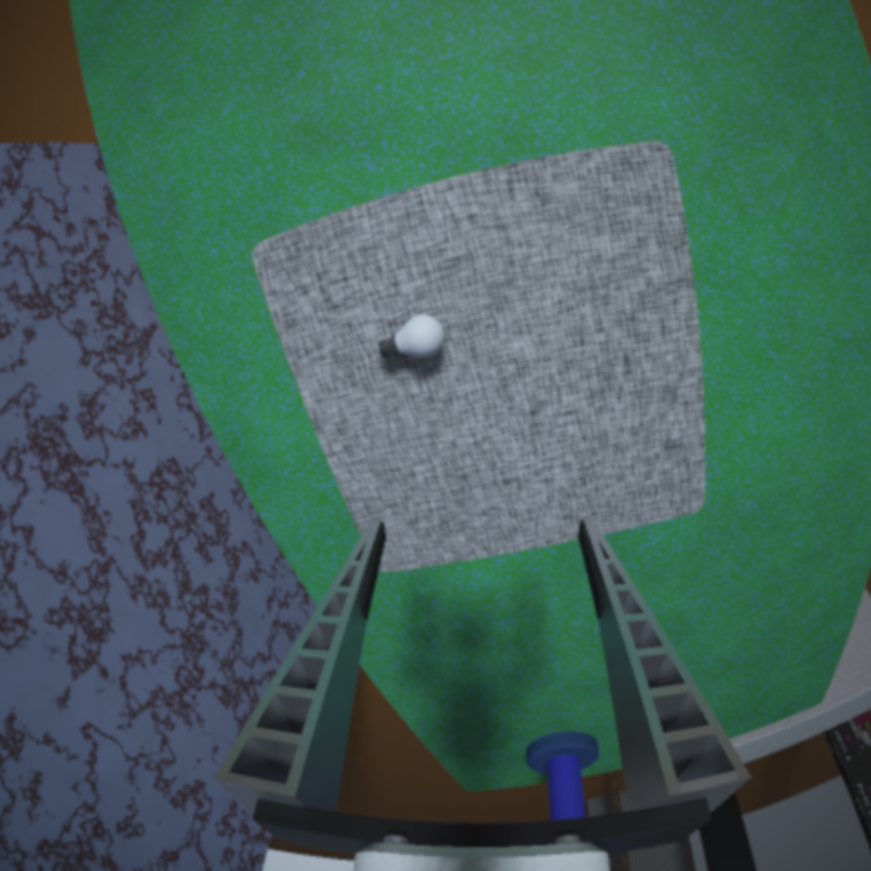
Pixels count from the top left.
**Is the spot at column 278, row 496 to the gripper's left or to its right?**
left

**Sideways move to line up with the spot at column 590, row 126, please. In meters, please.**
0.061 meters right

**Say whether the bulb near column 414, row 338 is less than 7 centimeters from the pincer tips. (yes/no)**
no

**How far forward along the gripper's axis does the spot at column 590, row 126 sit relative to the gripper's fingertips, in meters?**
approximately 0.146 meters

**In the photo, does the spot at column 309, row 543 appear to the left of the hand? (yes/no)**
yes

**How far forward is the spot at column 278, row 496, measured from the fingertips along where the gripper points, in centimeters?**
approximately 14.0 centimeters

